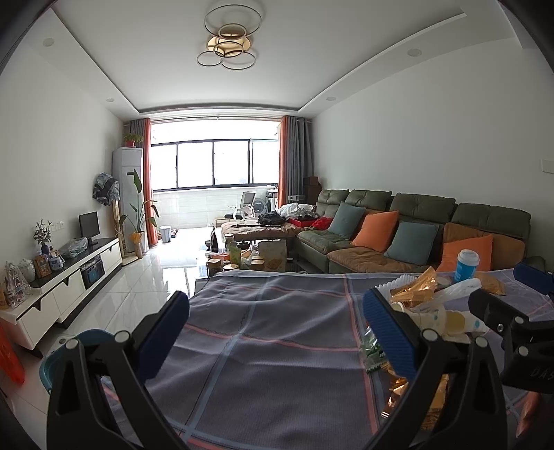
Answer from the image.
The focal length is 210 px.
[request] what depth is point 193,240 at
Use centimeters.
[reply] 375.1
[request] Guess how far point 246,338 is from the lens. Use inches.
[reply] 10.0
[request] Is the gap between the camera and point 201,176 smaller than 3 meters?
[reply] Nope
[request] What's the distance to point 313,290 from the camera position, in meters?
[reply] 0.387
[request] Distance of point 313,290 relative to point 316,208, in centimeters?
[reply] 285.0
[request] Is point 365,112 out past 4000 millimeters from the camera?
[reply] Nope
